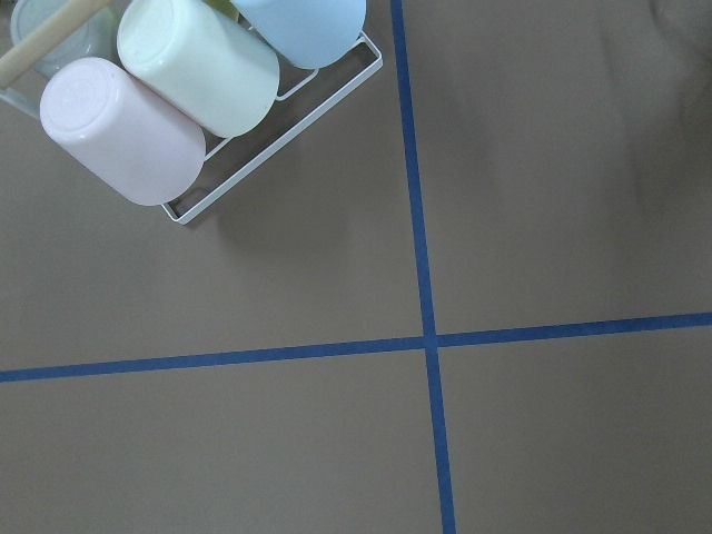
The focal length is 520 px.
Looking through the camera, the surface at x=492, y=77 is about 0.428 metres away.
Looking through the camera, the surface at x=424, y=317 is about 0.416 metres away.
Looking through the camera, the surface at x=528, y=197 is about 0.413 metres away.
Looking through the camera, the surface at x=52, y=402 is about 0.459 metres away.
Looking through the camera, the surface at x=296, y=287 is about 0.435 metres away.
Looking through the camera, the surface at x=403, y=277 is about 0.422 metres away.
